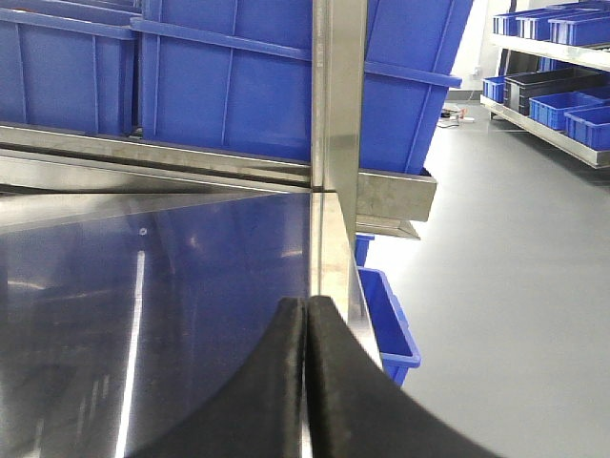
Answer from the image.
Which object lies further away from the lens, pixel (308, 60) or pixel (140, 364)? Reply in plain English. -> Comparing pixel (308, 60) with pixel (140, 364), the object at greater depth is pixel (308, 60).
farther from camera: pixel (141, 159) or pixel (228, 324)? Reply in plain English. -> Between pixel (141, 159) and pixel (228, 324), the one lying at greater depth is pixel (141, 159).
Depth check: which is nearer the camera, pixel (122, 252) or pixel (500, 179)? Reply in plain English. -> Between pixel (500, 179) and pixel (122, 252), the nearer to the camera turns out to be pixel (122, 252).
Tell me the distance from the viewpoint to pixel (265, 166). [centimetres] Reply in plain English. -> Along the camera's viewing axis, pixel (265, 166) is 69.3cm out.
